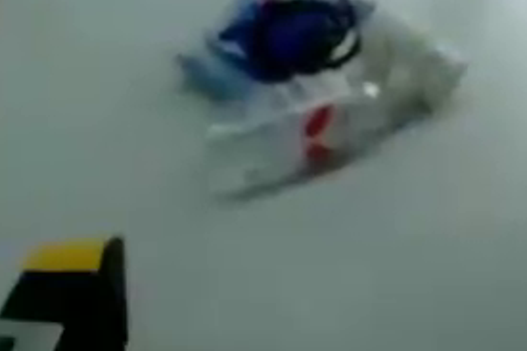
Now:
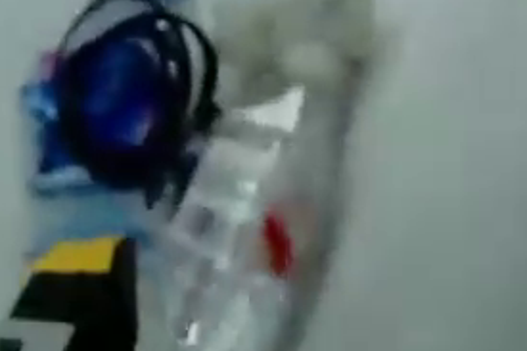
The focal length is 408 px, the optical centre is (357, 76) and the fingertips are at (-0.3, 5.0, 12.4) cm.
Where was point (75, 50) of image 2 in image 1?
[287, 0]
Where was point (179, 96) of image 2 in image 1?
[325, 52]
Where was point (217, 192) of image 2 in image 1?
[294, 95]
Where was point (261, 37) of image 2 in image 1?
[386, 56]
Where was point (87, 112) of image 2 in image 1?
[272, 29]
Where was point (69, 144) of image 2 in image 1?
[249, 35]
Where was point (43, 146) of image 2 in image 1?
[230, 28]
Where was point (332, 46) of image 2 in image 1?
[414, 79]
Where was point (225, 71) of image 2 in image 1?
[357, 59]
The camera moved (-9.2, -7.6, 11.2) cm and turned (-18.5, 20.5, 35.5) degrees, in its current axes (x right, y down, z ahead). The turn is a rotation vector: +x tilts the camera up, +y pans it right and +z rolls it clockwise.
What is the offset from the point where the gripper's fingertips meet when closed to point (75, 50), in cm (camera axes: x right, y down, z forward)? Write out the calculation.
In image 1: (287, 0)
Lens distortion: large, but it mostly cancels out here
With the camera's turn undone = (287, 0) rotated by (18.5, -20.5, -35.5) degrees = (21, -41)
Shift in y = -41 - 50 = -91 px
Pixels from centre = -41 - 76 = -117 px
Depth = (focal length · move down - pixels from centre · move ahead) / shift = (408 · (-7.6) - (-117) · 11.2) / (-91) = (-3100.8 - (-1310.4)) / (-91) = -1790.4 / (-91) = 19.7 cm
Right of the camera ≈ -16.5 cm
Down from the camera ≈ -1.5 cm
From the fingertips = (right, down, depth) - fingertips = (-16.5, -1.5, 19.7) - (-0.3, 5.0, 12.4) = (-16.2, -6.5, 7.3) cm
Between the fingers? no
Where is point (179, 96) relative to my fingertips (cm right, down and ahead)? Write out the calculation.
In image 1: (325, 52)
Lens distortion: large, but it mostly cancels out here
With the camera's turn undone = (325, 52) rotated by (18.5, -20.5, -35.5) degrees = (114, -12)
Shift in y = -12 - 96 = -108 px
Pixels from centre = -12 - 76 = -88 px
Depth = (focal length · move down - pixels from centre · move ahead) / shift = (408 · (-7.6) - (-88) · 11.2) / (-108) = (-3100.8 - (-985.6)) / (-108) = -2115.2 / (-108) = 19.6 cm
Right of the camera ≈ -9.2 cm
Down from the camera ≈ 1.1 cm
From the fingertips = (right, down, depth) - fingertips = (-9.2, 1.1, 19.6) - (-0.3, 5.0, 12.4) = (-8.9, -3.9, 7.2) cm
Between the fingers? no
